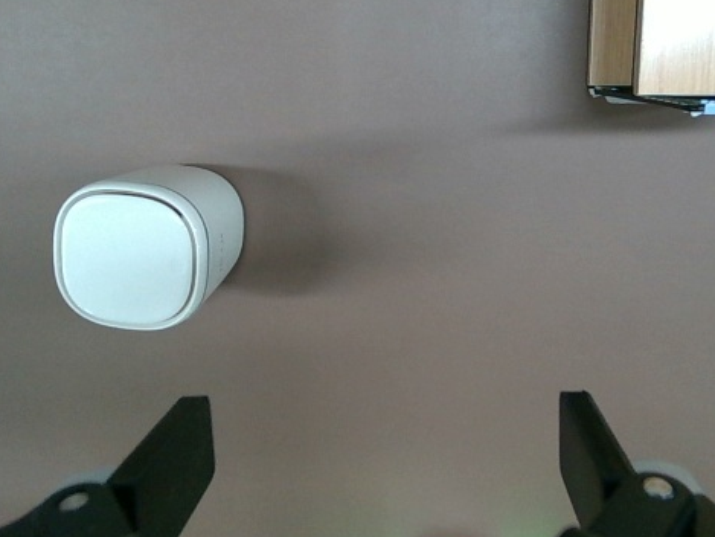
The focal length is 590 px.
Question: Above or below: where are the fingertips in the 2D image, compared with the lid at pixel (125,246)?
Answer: below

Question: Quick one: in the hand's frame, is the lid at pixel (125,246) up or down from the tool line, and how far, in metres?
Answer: 0.04 down

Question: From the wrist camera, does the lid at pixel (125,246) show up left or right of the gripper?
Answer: left

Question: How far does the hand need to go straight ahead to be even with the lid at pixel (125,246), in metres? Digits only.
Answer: 0.33

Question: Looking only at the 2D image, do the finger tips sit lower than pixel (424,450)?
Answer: no

